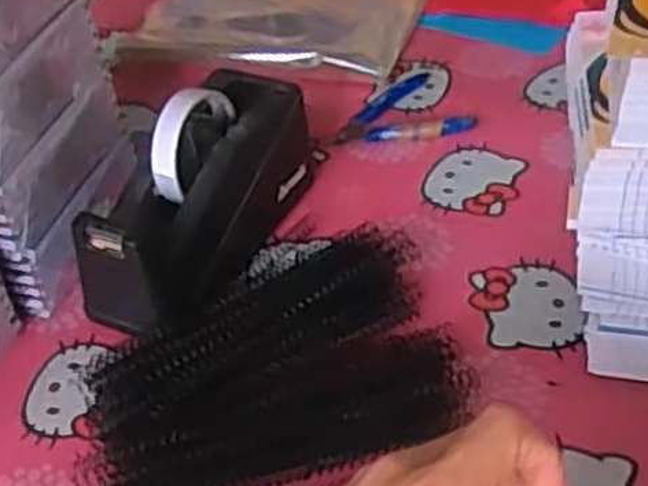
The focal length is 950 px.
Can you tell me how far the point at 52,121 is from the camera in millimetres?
659

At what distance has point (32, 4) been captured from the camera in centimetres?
62.9

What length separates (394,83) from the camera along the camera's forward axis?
865 millimetres

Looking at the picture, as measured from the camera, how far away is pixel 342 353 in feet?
1.980

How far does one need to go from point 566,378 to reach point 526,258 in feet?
0.372

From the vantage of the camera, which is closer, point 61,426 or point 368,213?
point 61,426

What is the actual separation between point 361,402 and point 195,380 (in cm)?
10.3

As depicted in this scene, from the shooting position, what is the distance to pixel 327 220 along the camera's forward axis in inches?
28.67

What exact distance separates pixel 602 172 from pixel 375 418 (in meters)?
0.196

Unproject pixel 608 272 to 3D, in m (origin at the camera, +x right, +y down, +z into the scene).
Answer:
(0.163, 0.017, 0.543)

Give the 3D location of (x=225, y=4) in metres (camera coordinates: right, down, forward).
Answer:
(-0.109, -0.264, 1.079)

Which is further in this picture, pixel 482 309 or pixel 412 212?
pixel 412 212

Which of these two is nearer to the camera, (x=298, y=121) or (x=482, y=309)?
(x=482, y=309)

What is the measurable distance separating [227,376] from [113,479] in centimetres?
9.2

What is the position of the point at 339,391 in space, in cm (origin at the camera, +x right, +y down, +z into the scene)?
(1.0, 9.2, 58.4)

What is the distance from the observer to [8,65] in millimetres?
611

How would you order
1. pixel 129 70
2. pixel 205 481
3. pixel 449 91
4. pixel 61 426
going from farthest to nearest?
pixel 129 70 → pixel 449 91 → pixel 61 426 → pixel 205 481

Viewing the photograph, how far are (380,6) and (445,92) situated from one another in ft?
0.536

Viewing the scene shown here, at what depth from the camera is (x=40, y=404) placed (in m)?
0.620

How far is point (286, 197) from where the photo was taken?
729mm

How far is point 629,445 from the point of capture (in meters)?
0.556

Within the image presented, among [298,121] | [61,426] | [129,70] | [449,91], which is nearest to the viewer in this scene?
[61,426]

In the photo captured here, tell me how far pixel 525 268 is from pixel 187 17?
1.876 ft
